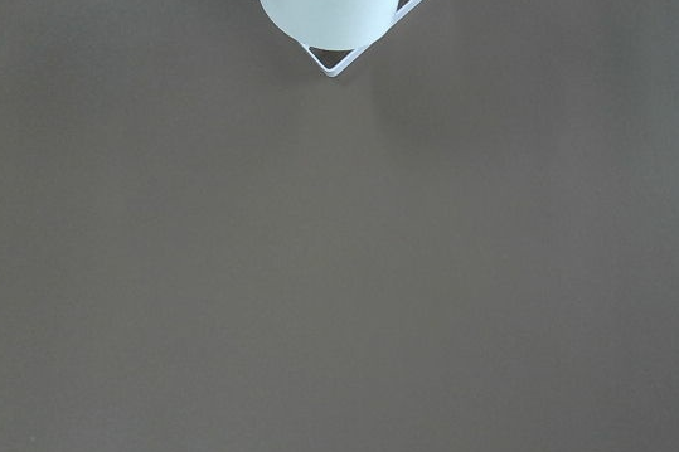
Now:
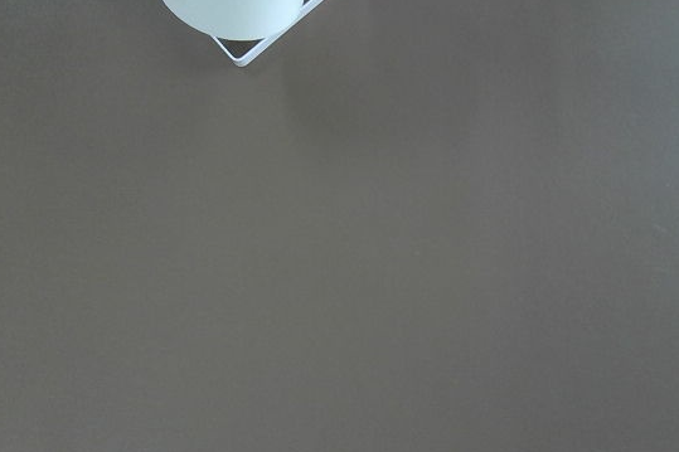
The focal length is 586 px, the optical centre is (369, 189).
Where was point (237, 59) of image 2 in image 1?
[328, 70]
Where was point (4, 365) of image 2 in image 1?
[116, 359]
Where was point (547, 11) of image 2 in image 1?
[635, 13]
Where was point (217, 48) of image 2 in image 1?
[309, 59]
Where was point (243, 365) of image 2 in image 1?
[336, 364]
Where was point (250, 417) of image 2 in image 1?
[343, 414]
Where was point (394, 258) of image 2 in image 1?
[483, 261]
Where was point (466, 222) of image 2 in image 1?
[555, 225]
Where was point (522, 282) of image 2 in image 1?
[614, 286]
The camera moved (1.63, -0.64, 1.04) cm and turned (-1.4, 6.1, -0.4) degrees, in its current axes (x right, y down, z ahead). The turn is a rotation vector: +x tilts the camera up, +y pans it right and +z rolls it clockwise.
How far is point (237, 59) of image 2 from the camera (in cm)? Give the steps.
Match in image 1: (328, 70)
Lens distortion: small
Corrected for the turn = (328, 70) rotated by (1.4, -6.1, 0.4) degrees = (265, 53)
Parallax in x = 265 - 237 = 28 px
Pixels from centre = 265 - 369 = -104 px
Depth = (focal length * move right - pixels from centre * move ahead) / parallax = (586 * 1.63 - (-104) * 1.04) / 28 = (955.18 - (-108.16)) / 28 = 1063.34 / 28 = 38.0 cm
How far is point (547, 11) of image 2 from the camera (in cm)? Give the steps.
Match in image 1: (635, 13)
Lens distortion: small
Corrected for the turn = (635, 13) rotated by (1.4, -6.1, 0.4) degrees = (566, 6)
Parallax in x = 566 - 547 = 19 px
Pixels from centre = 566 - 369 = 197 px
Depth = (focal length * move right - pixels from centre * move ahead) / parallax = (586 * 1.63 - 197 * 1.04) / 19 = (955.18 - 204.88) / 19 = 750.3 / 19 = 39.5 cm
